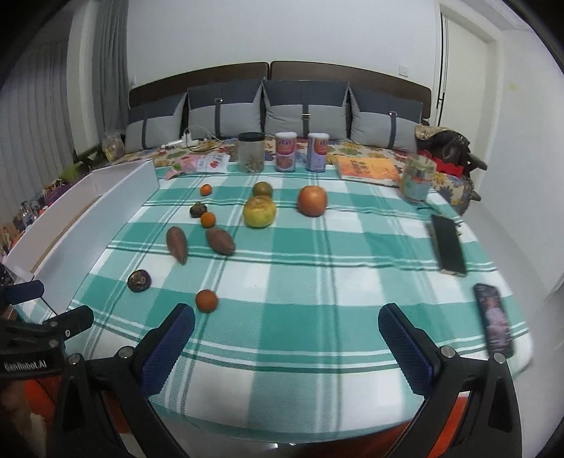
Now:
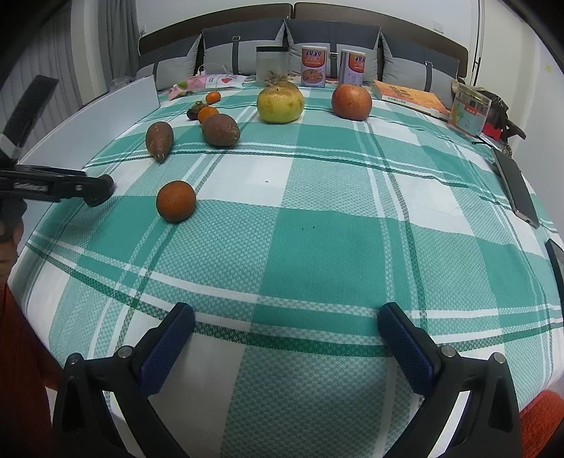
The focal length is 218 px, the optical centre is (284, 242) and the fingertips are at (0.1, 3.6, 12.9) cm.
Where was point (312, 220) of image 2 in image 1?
[281, 310]
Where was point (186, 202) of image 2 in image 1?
[213, 302]
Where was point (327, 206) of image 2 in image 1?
[290, 300]
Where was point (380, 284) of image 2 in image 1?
[316, 340]
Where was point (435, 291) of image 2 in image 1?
[348, 342]
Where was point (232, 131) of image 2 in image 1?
[230, 246]
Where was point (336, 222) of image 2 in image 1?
[294, 310]
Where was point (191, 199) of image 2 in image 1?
[215, 300]
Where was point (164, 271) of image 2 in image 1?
[207, 340]
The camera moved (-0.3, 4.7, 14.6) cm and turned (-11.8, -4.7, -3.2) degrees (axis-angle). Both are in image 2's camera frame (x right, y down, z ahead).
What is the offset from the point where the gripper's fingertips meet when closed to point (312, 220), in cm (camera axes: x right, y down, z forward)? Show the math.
Match in image 1: (281, 310)
Lens distortion: too large to triangulate
Depth ≈ 15.2 cm
Right of the camera = (x - centre x) · depth / focal length = (312 - 284) · 15.2 / 218 = 2.0 cm
Down from the camera = (y - centre y) · depth / focal length = (220 - 242) · 15.2 / 218 = -1.5 cm
Offset = (right, down, depth) - fingertips = (2.0, -1.5, 15.2) - (0.1, 3.6, 12.9) = (1.9, -5.1, 2.3) cm
Between the fingers? no
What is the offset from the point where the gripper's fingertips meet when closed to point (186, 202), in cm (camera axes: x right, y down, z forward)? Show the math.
Match in image 1: (213, 302)
Lens distortion: too large to triangulate
Depth ≈ 14.3 cm
Right of the camera ≈ -7.1 cm
Down from the camera ≈ -2.9 cm
Offset = (right, down, depth) - fingertips = (-7.1, -2.9, 14.3) - (0.1, 3.6, 12.9) = (-7.2, -6.5, 1.4) cm
Between the fingers? no
